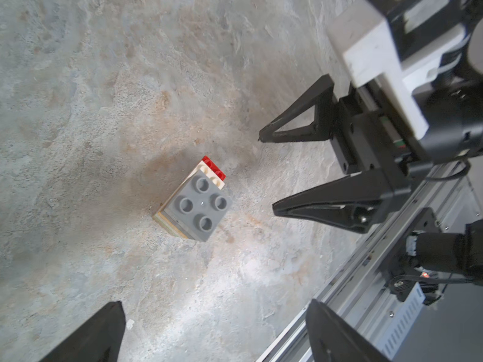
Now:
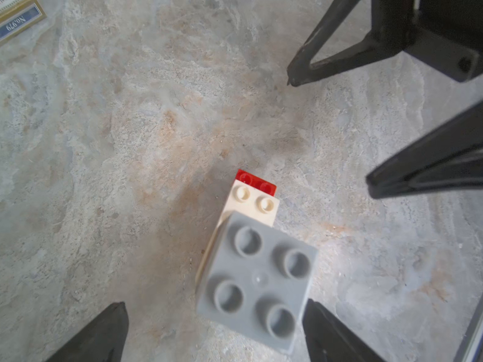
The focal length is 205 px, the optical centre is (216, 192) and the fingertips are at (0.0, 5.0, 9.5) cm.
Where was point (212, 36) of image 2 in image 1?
[216, 50]
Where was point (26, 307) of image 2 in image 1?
[2, 197]
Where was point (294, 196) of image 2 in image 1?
[235, 190]
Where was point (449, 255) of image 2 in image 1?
[313, 259]
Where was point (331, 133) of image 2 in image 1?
[273, 158]
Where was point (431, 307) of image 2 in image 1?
[292, 286]
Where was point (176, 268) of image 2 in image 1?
[137, 210]
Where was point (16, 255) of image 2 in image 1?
[2, 153]
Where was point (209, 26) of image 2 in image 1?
[216, 41]
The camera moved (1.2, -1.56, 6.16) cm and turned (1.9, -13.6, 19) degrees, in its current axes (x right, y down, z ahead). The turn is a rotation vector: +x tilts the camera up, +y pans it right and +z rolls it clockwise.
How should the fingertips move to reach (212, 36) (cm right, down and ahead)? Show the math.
Same point in image 1: (216, 50)
Lens distortion: small
Corrected for the turn = (216, 50) rotated by (-1.9, 13.6, -19) degrees = (219, 59)
Shift in y = 59 - 36 = 23 px
Pixels from centre = 59 - 192 = -133 px
Depth = (focal length * move down - pixels from centre * move ahead) / shift = (205 * (-1.56) - (-133) * 6.16) / 23 = (-319.8 - (-819.28)) / 23 = 499.48 / 23 = 21.7 cm
Right of the camera ≈ -0.4 cm
Down from the camera ≈ -15.5 cm
Offset = (right, down, depth) - fingertips = (-0.4, -15.5, 21.7) - (0.0, 5.0, 9.5) = (-0.4, -20.5, 12.2) cm
Between the fingers? no
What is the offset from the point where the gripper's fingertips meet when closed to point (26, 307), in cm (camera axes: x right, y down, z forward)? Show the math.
Same point in image 1: (2, 197)
Lens distortion: small
Corrected for the turn = (2, 197) rotated by (-1.9, 13.6, -19) degrees = (94, 253)
Shift in x = 94 - 26 = 68 px
Pixels from centre = 94 - 216 = -122 px
Depth = (focal length * move right - pixels from centre * move ahead) / shift = (205 * 1.2 - (-122) * 6.16) / 68 = (246 - (-751.52)) / 68 = 997.52 / 68 = 14.7 cm
Right of the camera ≈ -13.6 cm
Down from the camera ≈ 7.7 cm
Offset = (right, down, depth) - fingertips = (-13.6, 7.7, 14.7) - (0.0, 5.0, 9.5) = (-13.6, 2.7, 5.2) cm
Between the fingers? no
